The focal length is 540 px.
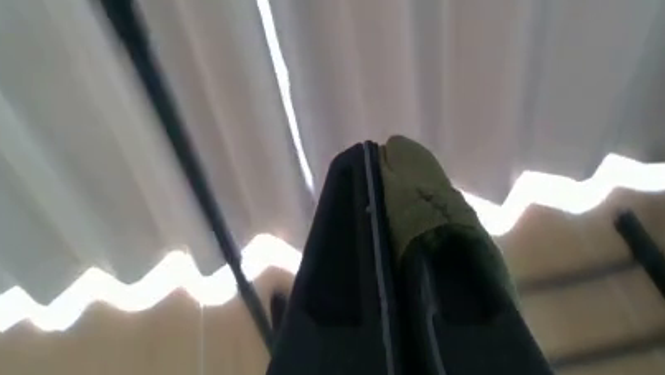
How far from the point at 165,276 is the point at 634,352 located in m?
0.916

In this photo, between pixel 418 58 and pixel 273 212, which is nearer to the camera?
pixel 418 58

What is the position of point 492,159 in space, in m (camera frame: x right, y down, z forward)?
(0.302, -0.055, 1.011)

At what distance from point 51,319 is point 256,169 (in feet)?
1.897

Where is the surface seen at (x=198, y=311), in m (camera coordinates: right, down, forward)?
(-0.274, 0.251, 1.094)

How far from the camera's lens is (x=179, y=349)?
1046 millimetres

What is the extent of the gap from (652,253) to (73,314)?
117.3cm

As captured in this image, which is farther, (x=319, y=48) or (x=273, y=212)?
(x=273, y=212)

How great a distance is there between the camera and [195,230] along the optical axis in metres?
1.023

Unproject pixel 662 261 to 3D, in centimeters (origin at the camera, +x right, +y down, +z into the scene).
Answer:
(61.6, 13.8, 98.5)

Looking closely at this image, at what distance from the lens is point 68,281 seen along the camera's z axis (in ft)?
3.716

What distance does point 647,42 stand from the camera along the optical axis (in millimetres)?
884

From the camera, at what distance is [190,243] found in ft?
3.427

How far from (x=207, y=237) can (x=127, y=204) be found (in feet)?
0.525

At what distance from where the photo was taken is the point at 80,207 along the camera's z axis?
95.8cm

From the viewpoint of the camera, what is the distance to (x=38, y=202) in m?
0.970

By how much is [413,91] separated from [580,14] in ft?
0.951

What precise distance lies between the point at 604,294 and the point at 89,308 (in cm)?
104.0

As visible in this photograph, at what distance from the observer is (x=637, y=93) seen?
3.183 feet

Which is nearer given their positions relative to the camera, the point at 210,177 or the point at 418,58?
the point at 418,58

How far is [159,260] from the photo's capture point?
1129mm
